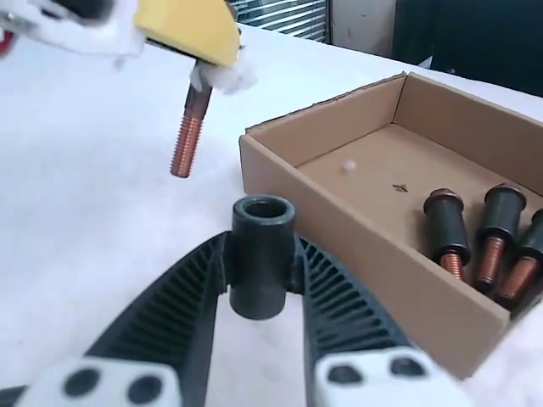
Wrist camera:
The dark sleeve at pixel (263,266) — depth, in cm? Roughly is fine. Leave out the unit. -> 12
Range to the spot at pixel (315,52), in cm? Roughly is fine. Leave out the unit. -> 48
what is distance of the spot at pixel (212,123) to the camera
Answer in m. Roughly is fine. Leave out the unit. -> 0.34
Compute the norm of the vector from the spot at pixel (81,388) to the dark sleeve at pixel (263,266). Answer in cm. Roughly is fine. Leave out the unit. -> 6
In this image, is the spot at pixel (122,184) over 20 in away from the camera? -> No.
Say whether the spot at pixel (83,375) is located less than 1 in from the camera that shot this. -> No.
